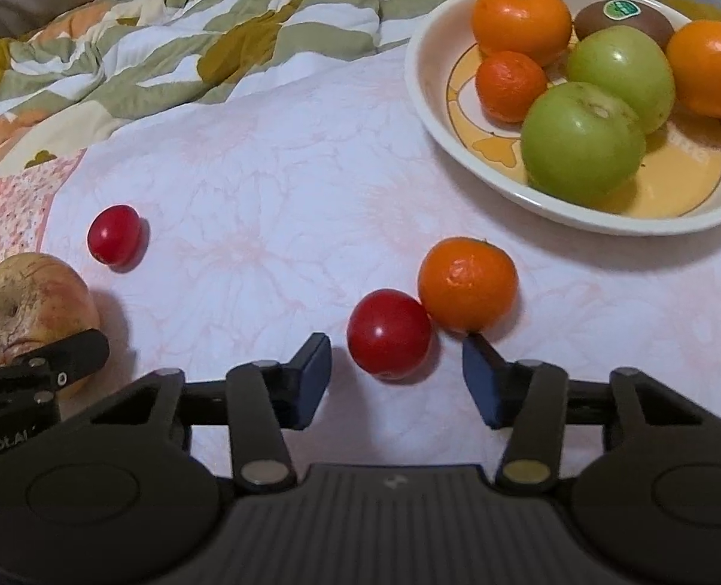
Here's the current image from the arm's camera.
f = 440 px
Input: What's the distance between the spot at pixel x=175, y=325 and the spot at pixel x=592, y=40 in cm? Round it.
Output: 24
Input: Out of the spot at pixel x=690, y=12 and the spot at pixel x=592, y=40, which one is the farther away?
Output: spot at pixel x=690, y=12
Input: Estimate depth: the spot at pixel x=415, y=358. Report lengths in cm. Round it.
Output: 16
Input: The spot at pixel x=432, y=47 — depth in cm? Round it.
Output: 21
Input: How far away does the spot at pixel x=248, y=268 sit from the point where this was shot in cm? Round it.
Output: 20
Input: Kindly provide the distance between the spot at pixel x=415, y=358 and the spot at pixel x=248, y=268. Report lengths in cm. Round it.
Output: 9
